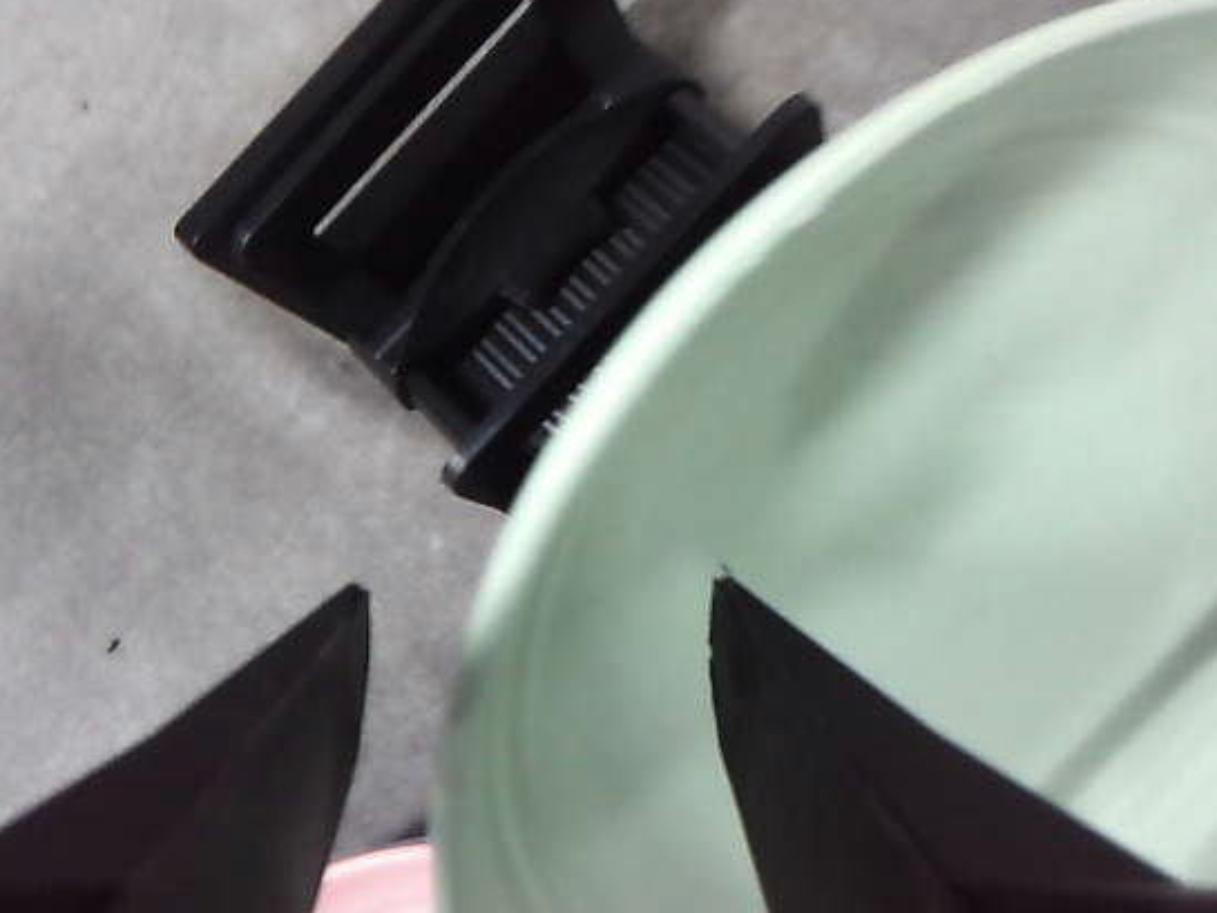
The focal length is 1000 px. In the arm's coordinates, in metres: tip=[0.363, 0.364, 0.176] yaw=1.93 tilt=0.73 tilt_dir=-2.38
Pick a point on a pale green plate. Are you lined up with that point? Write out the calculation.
Pale green plate: at (925, 398)
Where the gripper would land if lowered straight down: (541, 615)
Error right in the picture ≈ 0.049 m
Error up in the picture ≈ 0.036 m
Picture right, in the arm's axes = (cos(yaw), sin(yaw)) = (cos(1.93), sin(1.93)) = (-0.352, 0.936)
Picture up, in the arm's axes = (-sin(yaw), cos(yaw)) = (-0.936, -0.352)
Move = error right * picture right + error up * picture up = 0.049 * (-0.352, 0.936) + 0.036 * (-0.936, -0.352) = (-0.051, 0.033) m
Goal = tip + move = (0.363, 0.364) + (-0.051, 0.033) = (0.312, 0.397) m
Length of the move = sqrt((-0.051)^2 + 0.033^2) = 0.061 m
Lined up (within 0.02 m)? 0.061 >= 0.02, so no
